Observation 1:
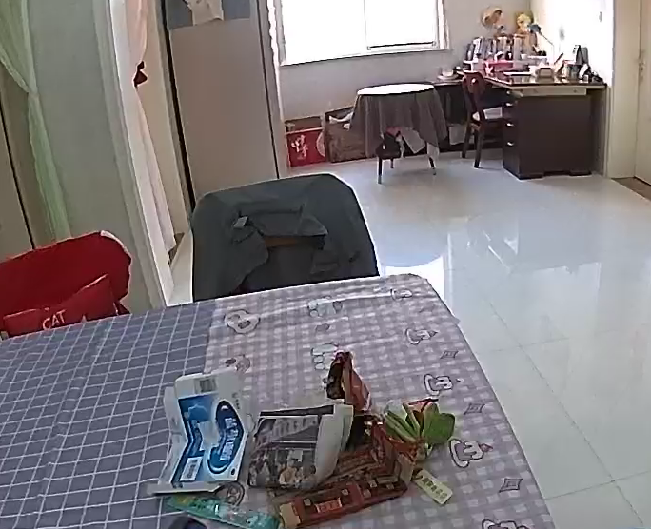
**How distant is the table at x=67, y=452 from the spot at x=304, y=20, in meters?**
It comes to 5.06 m.

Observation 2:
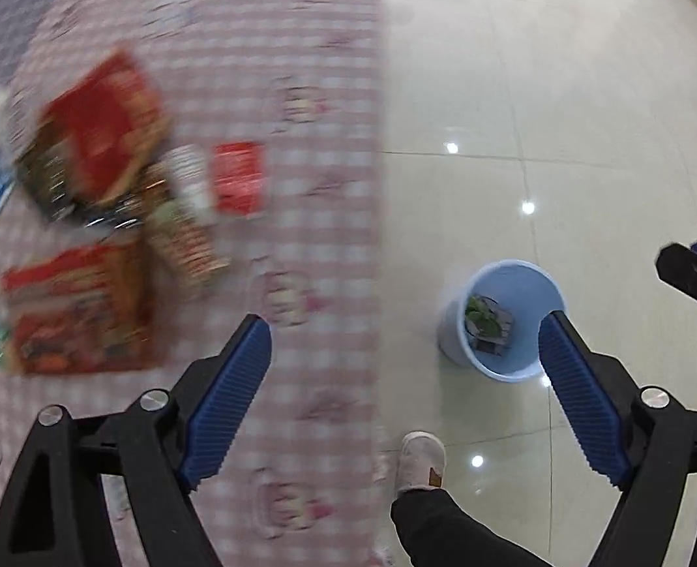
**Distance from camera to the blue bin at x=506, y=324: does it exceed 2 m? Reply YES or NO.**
NO

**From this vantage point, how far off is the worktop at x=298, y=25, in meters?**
Approximately 0.32 m.

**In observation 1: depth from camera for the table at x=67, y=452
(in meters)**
Estimated at 0.81 m.

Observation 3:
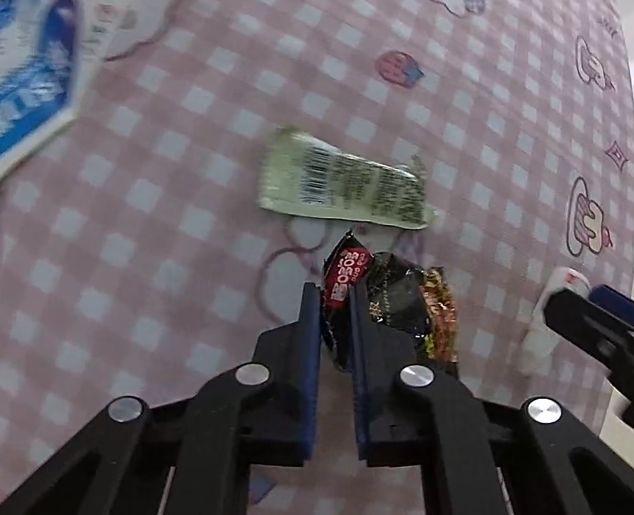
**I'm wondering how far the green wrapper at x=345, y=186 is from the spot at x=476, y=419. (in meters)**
Close to 0.13 m.

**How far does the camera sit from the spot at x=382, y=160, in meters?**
Around 0.19 m.

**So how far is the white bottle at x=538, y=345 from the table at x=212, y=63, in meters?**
Somewhere around 0.22 m.

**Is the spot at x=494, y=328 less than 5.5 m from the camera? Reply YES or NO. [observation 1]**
YES

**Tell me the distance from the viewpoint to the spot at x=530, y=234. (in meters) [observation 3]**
Depth: 0.21 m.

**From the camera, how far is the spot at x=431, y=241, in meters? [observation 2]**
It's 1.04 m away.

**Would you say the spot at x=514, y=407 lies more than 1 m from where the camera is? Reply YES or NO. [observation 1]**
YES

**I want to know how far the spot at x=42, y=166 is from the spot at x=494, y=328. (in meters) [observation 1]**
About 2.20 m.

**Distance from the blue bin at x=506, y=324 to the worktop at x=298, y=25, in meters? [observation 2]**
0.86 m or so.

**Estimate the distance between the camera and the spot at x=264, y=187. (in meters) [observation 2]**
Around 0.29 m.

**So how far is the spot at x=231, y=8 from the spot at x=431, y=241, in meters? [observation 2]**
About 0.81 m.

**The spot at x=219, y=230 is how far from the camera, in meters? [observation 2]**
About 0.28 m from the camera.

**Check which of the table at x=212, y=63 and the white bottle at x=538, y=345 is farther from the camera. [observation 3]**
The white bottle is further away.

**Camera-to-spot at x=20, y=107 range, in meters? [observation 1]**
It's roughly 2.43 m from the lens.

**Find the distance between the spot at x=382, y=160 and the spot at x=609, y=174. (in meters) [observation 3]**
Looks like 0.19 m.

